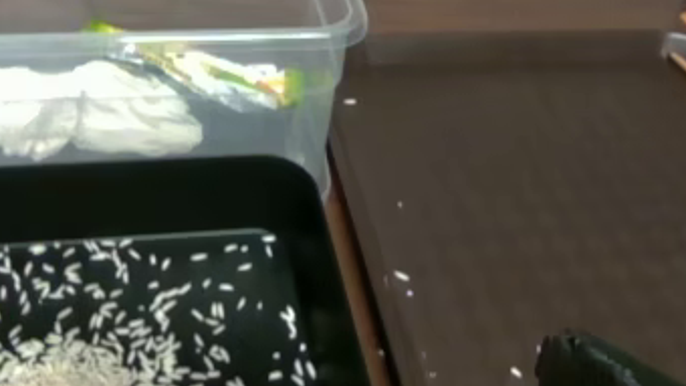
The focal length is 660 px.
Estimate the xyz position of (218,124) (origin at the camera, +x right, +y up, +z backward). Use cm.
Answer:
(-5.5, 3.0, -28.4)

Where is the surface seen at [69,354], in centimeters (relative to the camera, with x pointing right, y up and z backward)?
(-10.9, -6.5, -25.5)

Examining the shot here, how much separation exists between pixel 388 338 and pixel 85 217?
14.5 centimetres

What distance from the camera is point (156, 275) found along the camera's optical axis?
290 mm

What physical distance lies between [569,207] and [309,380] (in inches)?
6.90

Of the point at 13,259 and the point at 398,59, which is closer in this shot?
the point at 13,259

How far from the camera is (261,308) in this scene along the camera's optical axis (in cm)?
28.6

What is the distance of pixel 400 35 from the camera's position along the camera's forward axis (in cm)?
45.0

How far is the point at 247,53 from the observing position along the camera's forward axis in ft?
0.863

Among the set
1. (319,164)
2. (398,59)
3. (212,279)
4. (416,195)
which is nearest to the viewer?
(212,279)

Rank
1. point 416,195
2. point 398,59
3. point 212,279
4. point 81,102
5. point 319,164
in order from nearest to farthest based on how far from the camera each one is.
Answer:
point 81,102 < point 212,279 < point 319,164 < point 416,195 < point 398,59

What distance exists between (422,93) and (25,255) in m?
0.254

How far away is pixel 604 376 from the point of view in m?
0.087

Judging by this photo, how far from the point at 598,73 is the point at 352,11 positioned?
0.823 feet

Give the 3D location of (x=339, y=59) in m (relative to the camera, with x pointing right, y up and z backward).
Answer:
(-0.002, 0.056, -0.276)

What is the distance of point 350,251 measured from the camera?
318mm

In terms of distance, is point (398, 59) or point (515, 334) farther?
point (398, 59)

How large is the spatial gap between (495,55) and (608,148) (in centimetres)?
10.2

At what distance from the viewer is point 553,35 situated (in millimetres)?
475

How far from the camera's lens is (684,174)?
15.49 inches

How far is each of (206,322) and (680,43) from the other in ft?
1.291

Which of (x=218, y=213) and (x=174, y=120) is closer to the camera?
(x=174, y=120)

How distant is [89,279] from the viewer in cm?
28.3
